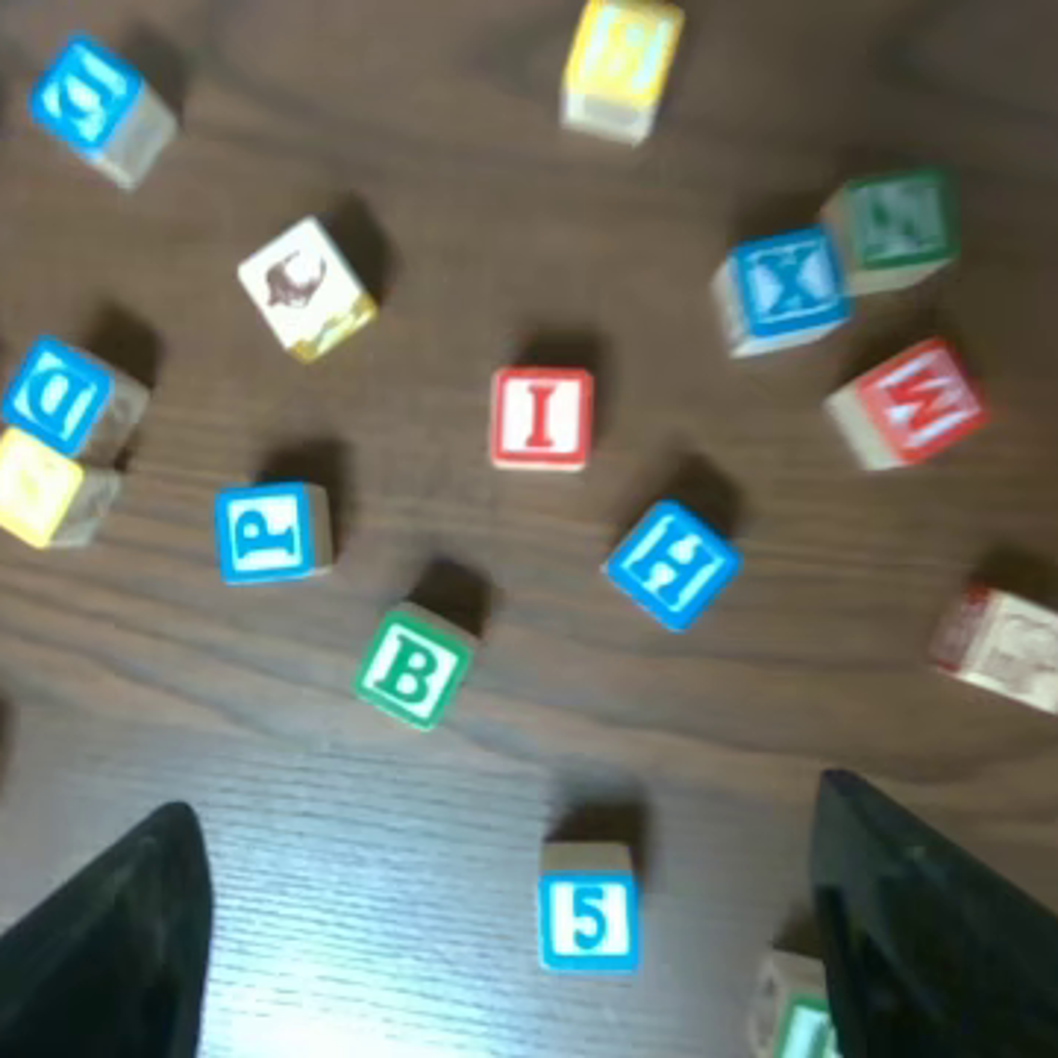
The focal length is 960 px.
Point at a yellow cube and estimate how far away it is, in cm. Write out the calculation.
Position in the image: (42, 498)
Edges: (23, 538), (62, 456)
Apparent size = √((62 - 23)² + (538 - 456)²) = 91 px
Actual size ≈ 3.0 cm
Depth = focal length · actual size / apparent size = 960 · 3.0 / 91 = 31.6 cm
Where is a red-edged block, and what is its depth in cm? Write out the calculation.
Position in the image: (539, 395)
Edges: (492, 420), (592, 420)
Apparent size = 592 - 492 = 100 px
Actual size ≈ 3.1 cm
Depth = focal length · actual size / apparent size = 960 · 3.1 / 100 = 29.8 cm
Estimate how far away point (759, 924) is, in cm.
32.0
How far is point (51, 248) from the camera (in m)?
0.34
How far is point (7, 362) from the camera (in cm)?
34.3
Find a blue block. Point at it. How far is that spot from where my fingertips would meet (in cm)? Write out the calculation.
Where the fingertips would meet: at (478, 875), depth ≈ 9.5 cm
Blue block: at (671, 568), depth ≈ 29.3 cm
Forward = object depth - fingertip depth = 29.3 - 9.5 = 19.8 cm
Right of the fingertips ≈ 5.9 cm
Down from the fingertips ≈ -2.1 cm
Distance = √(forward² + right² + down²) = √(19.8² + 5.9² + (-2.1)²) = 20.8 cm
